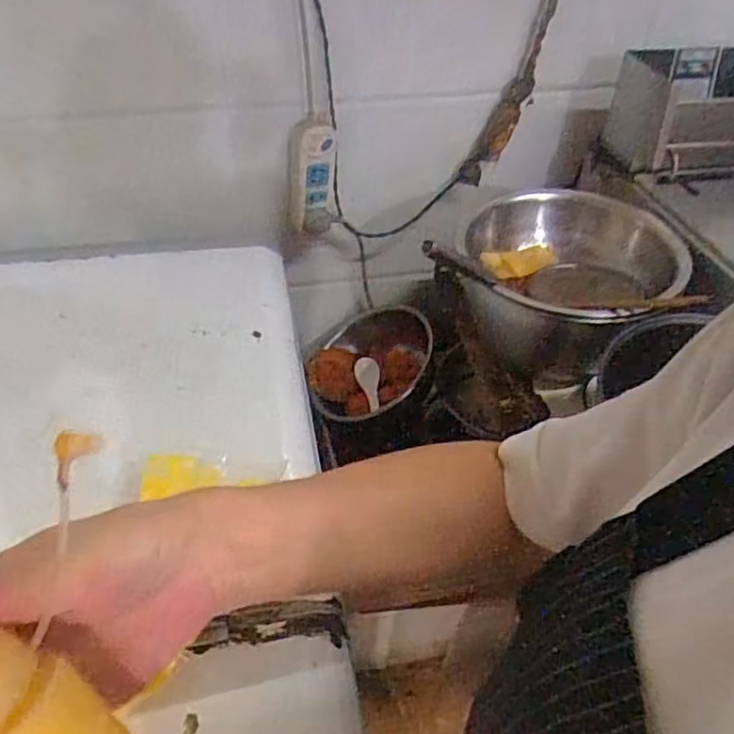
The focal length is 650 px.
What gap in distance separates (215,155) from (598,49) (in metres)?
0.541

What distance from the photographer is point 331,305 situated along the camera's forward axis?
1.109 meters

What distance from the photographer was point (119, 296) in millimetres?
822

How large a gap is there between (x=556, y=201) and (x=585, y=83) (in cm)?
20.3

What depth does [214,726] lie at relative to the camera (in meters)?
0.462

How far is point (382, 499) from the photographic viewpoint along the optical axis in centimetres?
33.6

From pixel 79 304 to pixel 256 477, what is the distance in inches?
14.59

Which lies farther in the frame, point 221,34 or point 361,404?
point 361,404

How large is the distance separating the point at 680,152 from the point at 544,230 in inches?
8.14

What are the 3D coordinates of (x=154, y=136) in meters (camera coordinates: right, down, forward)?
(-0.291, -0.315, 0.896)

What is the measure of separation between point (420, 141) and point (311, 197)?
0.174 meters

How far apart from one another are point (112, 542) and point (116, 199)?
84.8 centimetres

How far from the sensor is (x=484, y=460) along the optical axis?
1.199ft

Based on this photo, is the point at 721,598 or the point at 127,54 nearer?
the point at 721,598

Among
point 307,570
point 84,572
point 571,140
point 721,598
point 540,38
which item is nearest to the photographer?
point 721,598

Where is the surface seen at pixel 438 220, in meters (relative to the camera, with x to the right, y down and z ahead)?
(0.108, -0.223, 0.993)

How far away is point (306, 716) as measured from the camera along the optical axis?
18.72 inches

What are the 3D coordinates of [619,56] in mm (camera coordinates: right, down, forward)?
(345, -423, 891)

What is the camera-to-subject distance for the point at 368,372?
3.612ft

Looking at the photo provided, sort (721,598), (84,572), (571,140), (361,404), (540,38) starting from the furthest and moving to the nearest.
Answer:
(361,404)
(571,140)
(540,38)
(84,572)
(721,598)

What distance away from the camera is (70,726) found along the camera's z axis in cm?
19.0

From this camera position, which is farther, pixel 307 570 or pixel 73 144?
pixel 73 144

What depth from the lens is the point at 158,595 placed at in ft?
0.822
